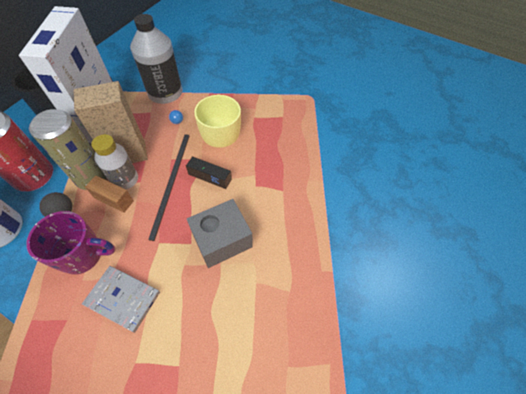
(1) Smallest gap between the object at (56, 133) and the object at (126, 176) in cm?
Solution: 0.6
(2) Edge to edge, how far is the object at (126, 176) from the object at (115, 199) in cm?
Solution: 0.6
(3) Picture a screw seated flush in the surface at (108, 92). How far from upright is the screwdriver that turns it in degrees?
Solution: 0
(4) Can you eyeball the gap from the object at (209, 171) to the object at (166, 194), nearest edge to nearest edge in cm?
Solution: 1.9
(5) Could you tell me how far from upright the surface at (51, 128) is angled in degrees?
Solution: 89
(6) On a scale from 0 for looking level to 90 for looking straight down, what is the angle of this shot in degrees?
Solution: 59
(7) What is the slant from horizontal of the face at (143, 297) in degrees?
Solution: 0
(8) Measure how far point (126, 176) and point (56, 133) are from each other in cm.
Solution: 11.7
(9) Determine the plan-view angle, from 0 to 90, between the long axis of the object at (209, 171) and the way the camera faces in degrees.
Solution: 68
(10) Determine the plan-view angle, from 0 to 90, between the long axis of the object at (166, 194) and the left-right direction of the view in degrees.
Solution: 82
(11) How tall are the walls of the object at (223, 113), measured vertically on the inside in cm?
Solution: 4.7
